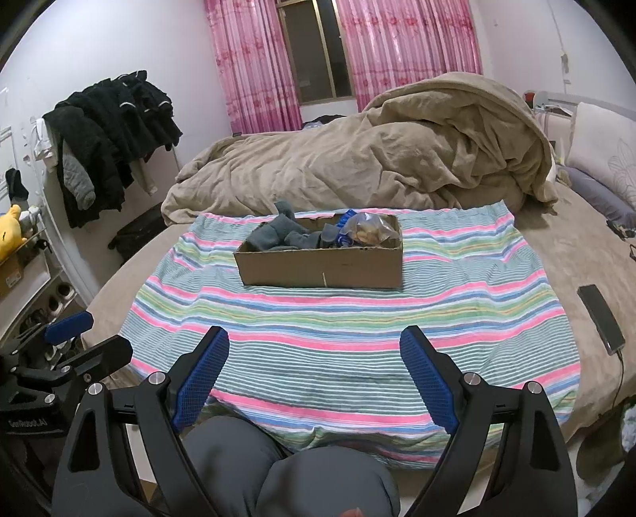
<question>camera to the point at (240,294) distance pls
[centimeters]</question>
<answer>About 38.9 cm.</answer>
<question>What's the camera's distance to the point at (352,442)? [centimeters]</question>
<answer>About 21.4 cm.</answer>
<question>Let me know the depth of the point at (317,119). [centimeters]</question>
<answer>About 124.6 cm.</answer>
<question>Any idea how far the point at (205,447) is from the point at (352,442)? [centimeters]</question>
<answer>About 16.0 cm.</answer>
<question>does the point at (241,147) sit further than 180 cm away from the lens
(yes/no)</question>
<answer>No.</answer>
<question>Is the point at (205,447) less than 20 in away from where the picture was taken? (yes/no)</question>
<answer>Yes.</answer>
